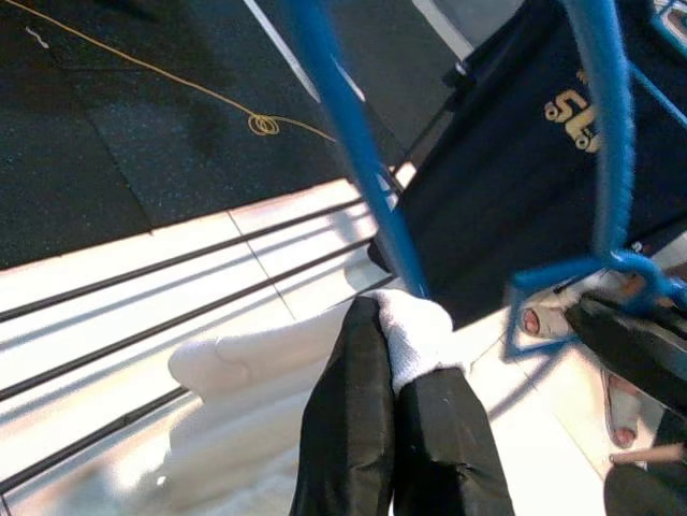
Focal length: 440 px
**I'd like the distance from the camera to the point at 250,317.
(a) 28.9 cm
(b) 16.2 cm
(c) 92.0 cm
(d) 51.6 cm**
(c)

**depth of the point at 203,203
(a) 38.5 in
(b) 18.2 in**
(a)

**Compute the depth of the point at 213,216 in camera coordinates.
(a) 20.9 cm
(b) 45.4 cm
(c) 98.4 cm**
(c)

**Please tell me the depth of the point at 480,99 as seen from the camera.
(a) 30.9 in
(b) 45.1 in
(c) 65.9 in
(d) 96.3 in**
(a)

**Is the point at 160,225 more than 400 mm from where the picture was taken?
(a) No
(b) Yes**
(b)

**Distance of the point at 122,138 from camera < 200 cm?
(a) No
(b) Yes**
(b)

